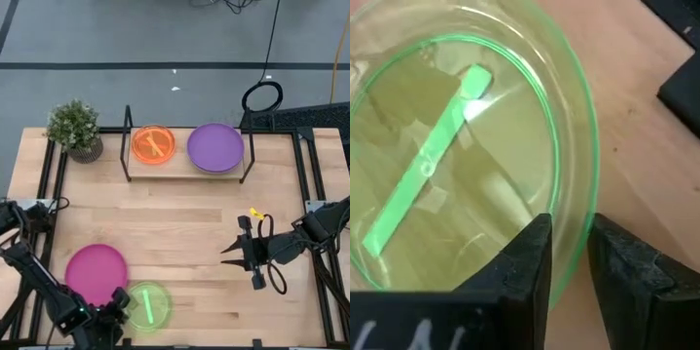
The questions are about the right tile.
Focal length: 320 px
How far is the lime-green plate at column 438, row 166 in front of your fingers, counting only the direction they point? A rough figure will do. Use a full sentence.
The approach depth from the fingertips to the lime-green plate at column 438, row 166 is about 31 mm.
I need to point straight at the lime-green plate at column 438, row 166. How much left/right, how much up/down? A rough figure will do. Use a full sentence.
To point right at the lime-green plate at column 438, row 166, I need to shift 54 mm to the left and 15 mm up.
